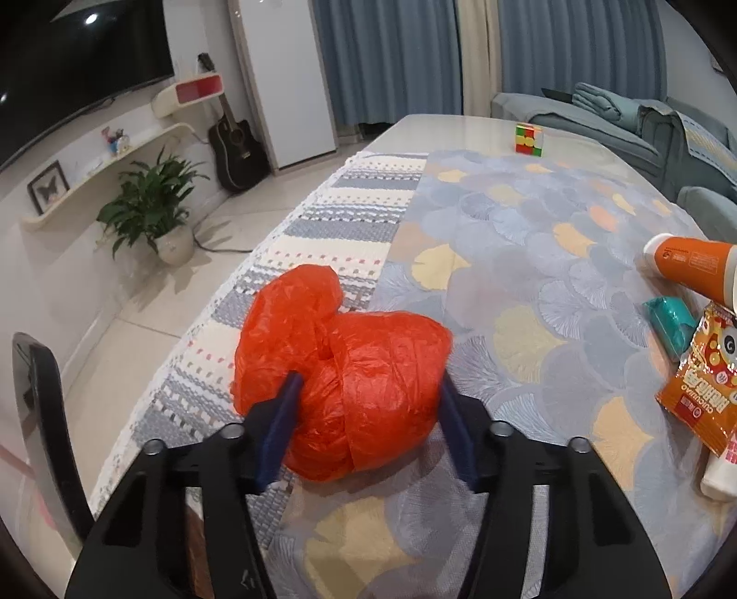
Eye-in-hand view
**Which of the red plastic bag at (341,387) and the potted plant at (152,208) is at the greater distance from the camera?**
potted plant

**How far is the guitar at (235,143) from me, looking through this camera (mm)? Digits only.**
1402

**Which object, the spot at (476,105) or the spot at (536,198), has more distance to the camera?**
spot at (476,105)

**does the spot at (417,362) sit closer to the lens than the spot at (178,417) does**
yes

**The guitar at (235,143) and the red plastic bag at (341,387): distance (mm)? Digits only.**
1845

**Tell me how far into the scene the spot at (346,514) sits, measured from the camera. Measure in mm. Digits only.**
104

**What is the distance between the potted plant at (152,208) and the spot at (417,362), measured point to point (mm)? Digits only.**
1161

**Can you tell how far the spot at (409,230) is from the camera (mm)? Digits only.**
256

